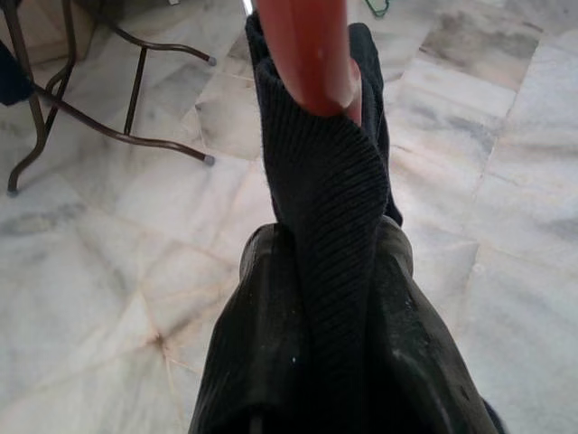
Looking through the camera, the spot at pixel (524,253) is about 74.3 cm away.
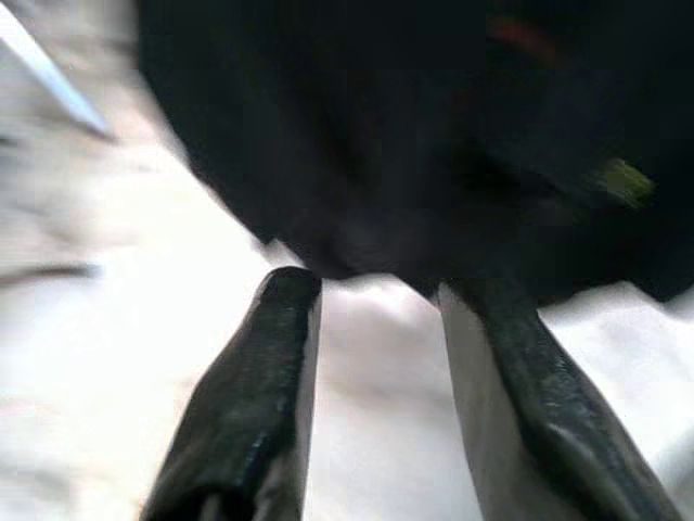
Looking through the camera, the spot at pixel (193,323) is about 80.3 cm away.
